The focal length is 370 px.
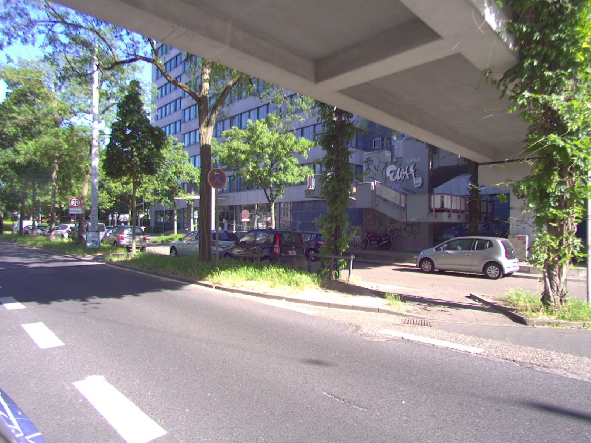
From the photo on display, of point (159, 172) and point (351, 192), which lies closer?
point (351, 192)

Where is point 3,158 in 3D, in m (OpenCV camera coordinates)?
(-22.27, -4.71, 28.13)

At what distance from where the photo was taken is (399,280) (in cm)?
1227

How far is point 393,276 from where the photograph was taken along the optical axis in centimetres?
1350

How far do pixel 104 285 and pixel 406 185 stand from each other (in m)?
16.6

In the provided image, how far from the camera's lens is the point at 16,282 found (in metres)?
10.0

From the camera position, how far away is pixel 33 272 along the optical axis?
12307mm

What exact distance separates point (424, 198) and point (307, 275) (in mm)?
9840

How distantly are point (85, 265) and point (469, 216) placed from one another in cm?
1762

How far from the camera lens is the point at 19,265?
14.4 meters

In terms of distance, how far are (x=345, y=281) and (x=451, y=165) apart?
12.5 meters

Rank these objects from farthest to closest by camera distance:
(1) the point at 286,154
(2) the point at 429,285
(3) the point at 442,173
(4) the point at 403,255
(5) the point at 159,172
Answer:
(1) the point at 286,154 → (3) the point at 442,173 → (4) the point at 403,255 → (5) the point at 159,172 → (2) the point at 429,285

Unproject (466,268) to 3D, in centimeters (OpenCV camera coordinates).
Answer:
(626, 167, 1345)

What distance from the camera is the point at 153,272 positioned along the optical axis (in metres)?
12.0

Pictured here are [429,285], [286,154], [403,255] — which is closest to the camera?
[429,285]

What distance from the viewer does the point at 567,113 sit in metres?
6.56

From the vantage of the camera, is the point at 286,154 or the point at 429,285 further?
the point at 286,154

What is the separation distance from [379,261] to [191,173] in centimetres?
2454

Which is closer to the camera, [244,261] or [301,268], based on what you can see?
[301,268]

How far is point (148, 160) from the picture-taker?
50.7 ft

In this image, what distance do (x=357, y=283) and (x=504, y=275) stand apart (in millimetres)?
5699

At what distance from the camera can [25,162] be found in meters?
25.2

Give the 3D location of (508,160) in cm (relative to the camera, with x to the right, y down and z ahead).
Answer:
(961, -266, 1658)
